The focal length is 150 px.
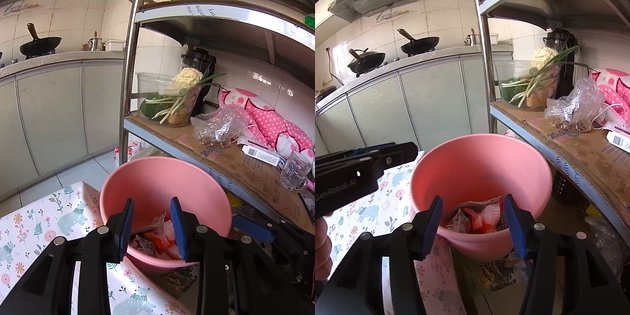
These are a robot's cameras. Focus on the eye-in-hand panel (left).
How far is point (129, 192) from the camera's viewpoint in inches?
11.94

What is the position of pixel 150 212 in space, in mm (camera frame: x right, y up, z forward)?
(-17, -146, 378)

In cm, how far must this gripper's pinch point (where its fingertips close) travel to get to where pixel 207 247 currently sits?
7.4

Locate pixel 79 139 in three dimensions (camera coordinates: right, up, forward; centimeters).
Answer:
(-51.8, 12.5, 89.5)

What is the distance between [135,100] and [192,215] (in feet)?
1.662

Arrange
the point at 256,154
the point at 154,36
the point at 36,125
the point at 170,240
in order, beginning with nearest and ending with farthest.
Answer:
1. the point at 170,240
2. the point at 256,154
3. the point at 36,125
4. the point at 154,36

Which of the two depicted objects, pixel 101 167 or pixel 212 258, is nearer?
pixel 212 258

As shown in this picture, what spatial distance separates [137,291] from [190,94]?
475 mm

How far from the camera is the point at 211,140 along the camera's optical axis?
1.206 ft

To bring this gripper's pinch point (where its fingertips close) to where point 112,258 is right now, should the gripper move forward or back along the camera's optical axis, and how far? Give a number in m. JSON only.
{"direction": "back", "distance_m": 0.067}

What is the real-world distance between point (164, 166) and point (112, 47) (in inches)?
33.26

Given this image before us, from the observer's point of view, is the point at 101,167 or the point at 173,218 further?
the point at 101,167

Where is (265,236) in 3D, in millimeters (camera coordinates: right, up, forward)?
(123, -85, 117)

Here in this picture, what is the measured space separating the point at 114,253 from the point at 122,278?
13.9 cm

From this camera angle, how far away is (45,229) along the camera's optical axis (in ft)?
0.565

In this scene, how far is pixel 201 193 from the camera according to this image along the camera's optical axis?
0.311 metres

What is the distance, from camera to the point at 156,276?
29.6 cm

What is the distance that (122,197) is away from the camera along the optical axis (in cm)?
28.1

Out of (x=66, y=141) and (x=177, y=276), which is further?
(x=66, y=141)

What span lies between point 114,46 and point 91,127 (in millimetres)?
564

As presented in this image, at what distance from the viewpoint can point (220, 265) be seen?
4.8 centimetres

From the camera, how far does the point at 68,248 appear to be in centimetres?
5.8

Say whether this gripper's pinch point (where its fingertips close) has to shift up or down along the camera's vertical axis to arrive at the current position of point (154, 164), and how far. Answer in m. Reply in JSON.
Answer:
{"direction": "up", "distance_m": 0.026}

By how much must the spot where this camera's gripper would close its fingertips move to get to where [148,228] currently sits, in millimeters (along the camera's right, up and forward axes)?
(-13, -103, 150)

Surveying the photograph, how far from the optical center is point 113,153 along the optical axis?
115.5 cm

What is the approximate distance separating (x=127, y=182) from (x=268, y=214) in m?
0.338

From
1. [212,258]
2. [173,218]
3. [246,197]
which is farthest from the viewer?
[246,197]
